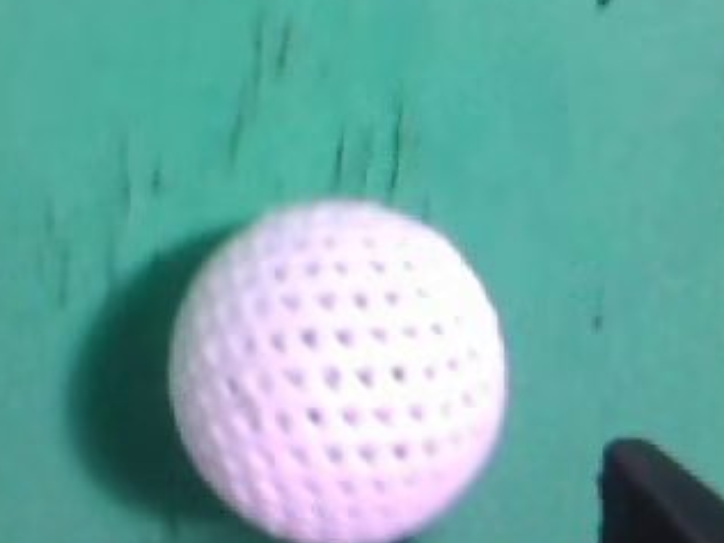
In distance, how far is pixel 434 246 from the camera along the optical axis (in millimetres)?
143

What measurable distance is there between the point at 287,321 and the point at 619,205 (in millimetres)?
54

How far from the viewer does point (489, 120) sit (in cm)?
15.3

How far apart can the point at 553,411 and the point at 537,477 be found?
11 millimetres

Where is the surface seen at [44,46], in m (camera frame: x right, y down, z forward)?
(-0.042, -0.030, 0.145)

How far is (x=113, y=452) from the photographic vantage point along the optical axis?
0.536ft

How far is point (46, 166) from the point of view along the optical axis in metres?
0.150

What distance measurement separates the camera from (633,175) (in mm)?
157

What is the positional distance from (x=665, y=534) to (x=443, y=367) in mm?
39

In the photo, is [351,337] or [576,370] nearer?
[351,337]

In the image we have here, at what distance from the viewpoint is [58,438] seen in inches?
6.38

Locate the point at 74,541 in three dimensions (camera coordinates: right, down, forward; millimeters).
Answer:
(-42, 40, 167)

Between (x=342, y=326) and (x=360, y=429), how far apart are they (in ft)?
0.039

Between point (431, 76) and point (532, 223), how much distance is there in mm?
25

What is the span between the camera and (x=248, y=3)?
14.6cm

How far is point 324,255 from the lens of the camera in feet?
0.442

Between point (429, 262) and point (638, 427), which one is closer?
point (429, 262)

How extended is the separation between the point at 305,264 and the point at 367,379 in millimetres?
15

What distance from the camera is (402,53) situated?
14.9 cm

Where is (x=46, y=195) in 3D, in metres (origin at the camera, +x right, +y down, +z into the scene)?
(-0.043, -0.010, 0.151)

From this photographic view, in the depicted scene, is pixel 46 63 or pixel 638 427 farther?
pixel 638 427
